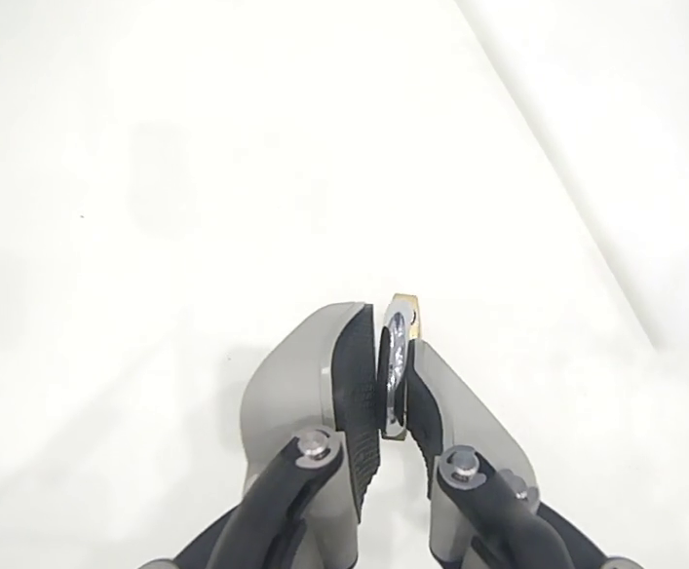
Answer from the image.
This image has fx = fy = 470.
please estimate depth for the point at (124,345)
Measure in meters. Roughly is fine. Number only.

0.17

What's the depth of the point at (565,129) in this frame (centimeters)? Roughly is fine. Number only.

19

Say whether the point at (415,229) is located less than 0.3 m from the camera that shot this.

yes

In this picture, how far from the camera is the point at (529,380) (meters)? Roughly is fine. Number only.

0.17

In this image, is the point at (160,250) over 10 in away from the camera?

no

